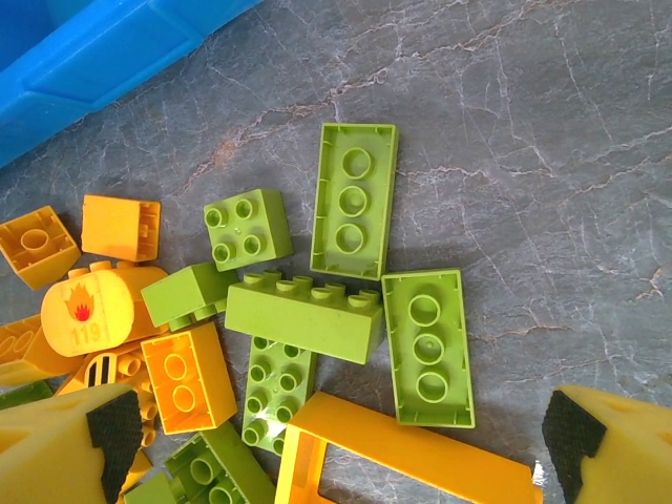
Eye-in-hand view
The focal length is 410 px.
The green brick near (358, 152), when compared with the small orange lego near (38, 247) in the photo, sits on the right.
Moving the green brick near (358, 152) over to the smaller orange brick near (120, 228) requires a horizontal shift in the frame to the left.
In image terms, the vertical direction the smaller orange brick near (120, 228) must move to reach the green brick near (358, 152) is up.
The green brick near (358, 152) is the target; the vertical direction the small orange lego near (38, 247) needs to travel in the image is up.
